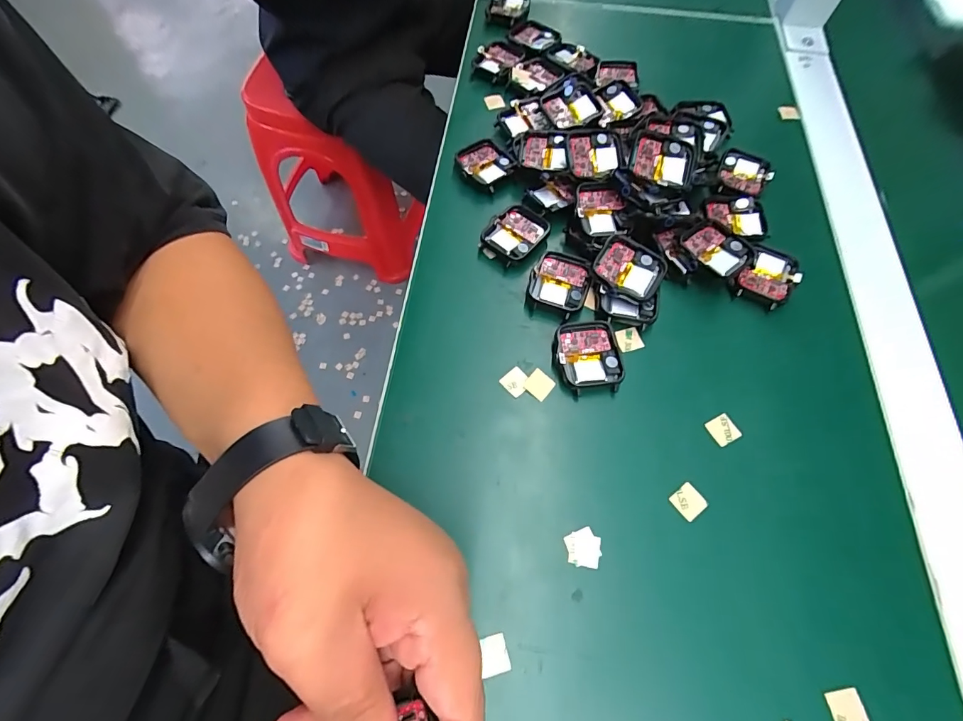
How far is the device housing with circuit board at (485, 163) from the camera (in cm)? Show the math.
Edge pixels: (456, 153), (493, 191)
Real span ≈ 4.0 cm
Span in pixels = √((493 - 456)² + (191 - 153)²) = 53 px
Focal length ≈ 430 px
Distance = focal length × real span / span in pixels = 430 × 4.0 / 53 = 32.5 cm
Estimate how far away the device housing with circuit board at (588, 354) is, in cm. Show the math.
Edge pixels: (576, 322), (576, 397)
Real span ≈ 4.6 cm
Span in pixels = 397 - 322 = 75 px
Distance = focal length × real span / span in pixels = 430 × 4.6 / 75 = 26.4 cm
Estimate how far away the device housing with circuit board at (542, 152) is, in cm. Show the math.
Edge pixels: (518, 152), (567, 152)
Real span ≈ 3.7 cm
Span in pixels = 567 - 518 = 49 px
Distance = focal length × real span / span in pixels = 430 × 3.7 / 49 = 32.5 cm
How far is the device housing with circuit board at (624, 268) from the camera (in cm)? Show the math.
Edge pixels: (599, 252), (657, 288)
Real span ≈ 4.5 cm
Span in pixels = √((657 - 599)² + (288 - 252)²) = 68 px
Distance = focal length × real span / span in pixels = 430 × 4.5 / 68 = 28.5 cm
